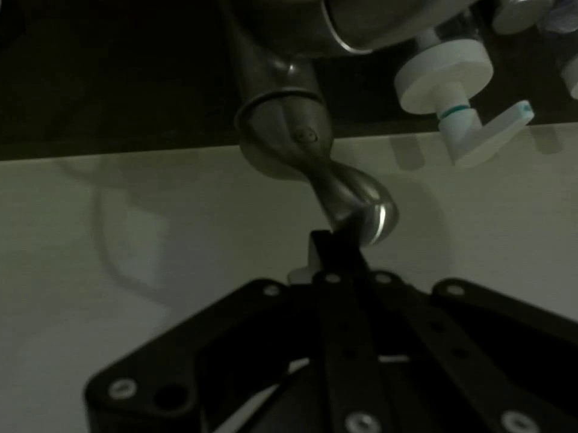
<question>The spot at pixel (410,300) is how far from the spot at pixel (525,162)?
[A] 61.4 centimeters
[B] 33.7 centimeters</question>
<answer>B</answer>
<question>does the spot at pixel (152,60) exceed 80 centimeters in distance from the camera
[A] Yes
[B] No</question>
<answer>B</answer>
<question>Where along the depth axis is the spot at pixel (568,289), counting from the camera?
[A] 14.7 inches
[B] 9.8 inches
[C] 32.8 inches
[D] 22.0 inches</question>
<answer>A</answer>
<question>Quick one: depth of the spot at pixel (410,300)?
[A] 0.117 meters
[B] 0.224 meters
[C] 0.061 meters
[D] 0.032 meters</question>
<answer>A</answer>
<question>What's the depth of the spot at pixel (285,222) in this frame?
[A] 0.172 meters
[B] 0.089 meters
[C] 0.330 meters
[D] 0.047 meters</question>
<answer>C</answer>
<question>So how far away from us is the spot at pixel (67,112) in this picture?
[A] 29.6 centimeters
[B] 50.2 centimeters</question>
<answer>A</answer>
